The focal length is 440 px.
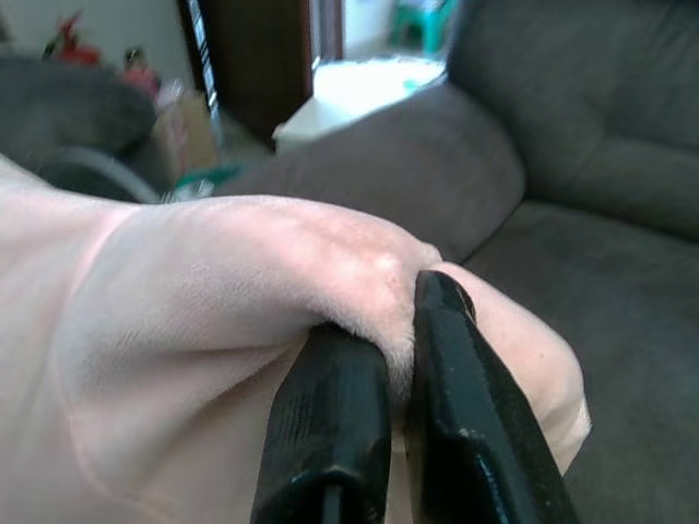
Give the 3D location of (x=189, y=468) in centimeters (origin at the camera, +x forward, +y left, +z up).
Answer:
(9.4, 3.4, -4.6)

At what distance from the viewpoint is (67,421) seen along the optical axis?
3.74 inches

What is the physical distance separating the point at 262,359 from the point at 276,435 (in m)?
0.02

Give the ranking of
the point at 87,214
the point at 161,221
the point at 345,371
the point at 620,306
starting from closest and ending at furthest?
the point at 345,371
the point at 161,221
the point at 87,214
the point at 620,306

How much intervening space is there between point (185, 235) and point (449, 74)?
81.9cm

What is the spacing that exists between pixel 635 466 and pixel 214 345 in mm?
448

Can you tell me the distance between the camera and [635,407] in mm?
420

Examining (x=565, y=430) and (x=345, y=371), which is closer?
(x=345, y=371)

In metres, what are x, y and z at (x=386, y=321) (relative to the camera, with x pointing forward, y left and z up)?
(0.069, -0.006, -0.010)

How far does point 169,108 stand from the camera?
109.9 centimetres

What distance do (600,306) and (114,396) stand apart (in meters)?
0.55

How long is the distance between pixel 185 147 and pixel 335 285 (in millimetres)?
1221

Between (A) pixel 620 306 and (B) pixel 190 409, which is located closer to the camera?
(B) pixel 190 409

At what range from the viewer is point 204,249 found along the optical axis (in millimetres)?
81

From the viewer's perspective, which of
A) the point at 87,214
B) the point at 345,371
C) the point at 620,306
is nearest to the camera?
the point at 345,371

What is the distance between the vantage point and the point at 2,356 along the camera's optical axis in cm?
10.8

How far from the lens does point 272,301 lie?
72mm

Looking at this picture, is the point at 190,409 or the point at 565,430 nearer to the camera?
the point at 190,409

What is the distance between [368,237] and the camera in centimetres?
8.5

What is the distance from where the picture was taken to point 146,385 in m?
0.09

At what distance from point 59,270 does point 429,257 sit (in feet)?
0.32

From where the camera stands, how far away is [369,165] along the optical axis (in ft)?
1.79

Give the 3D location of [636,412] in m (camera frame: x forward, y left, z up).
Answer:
(0.418, -0.272, -0.151)
